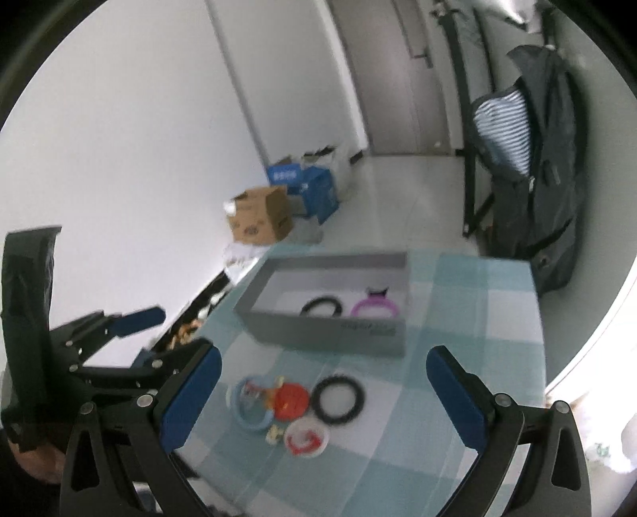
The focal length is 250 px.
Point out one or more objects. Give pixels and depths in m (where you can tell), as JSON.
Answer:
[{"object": "white-and-red ring", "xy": [307, 440]}, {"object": "box", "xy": [330, 338], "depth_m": 0.236}, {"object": "black bracelet", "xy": [338, 402]}, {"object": "blue bangle", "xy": [251, 410]}]

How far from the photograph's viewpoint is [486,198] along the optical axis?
102.0 centimetres

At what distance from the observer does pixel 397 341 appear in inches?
8.23

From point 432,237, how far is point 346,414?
102.2 centimetres

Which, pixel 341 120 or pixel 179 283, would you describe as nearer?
pixel 179 283

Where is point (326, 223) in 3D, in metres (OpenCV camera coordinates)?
(0.006, -0.302, 1.391)

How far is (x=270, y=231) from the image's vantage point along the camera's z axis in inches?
40.56

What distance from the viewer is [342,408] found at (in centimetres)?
20.3

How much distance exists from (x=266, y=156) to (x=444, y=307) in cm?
137.4

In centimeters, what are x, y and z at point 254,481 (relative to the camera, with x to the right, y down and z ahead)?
(-6.4, 18.5, 15.6)

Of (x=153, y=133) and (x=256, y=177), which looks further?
(x=256, y=177)

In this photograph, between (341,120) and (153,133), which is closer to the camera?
(153,133)

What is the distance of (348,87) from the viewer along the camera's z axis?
6.072 ft

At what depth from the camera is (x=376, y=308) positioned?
281 mm

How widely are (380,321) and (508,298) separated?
0.178 metres

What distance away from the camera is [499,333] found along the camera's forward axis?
20.7cm

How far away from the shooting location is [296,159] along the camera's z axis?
1514 millimetres

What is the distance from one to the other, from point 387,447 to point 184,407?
0.170 metres
